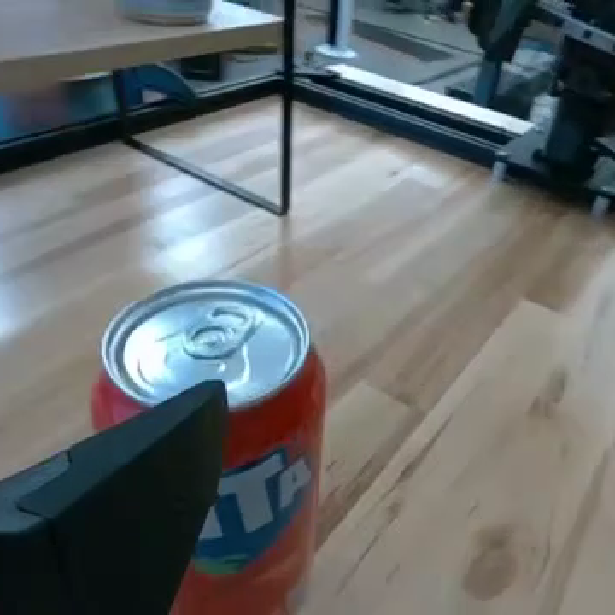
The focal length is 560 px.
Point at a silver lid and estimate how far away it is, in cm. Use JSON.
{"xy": [212, 330], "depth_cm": 15.5}
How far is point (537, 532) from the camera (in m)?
0.257
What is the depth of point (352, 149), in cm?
58.3
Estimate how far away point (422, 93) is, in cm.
74.5
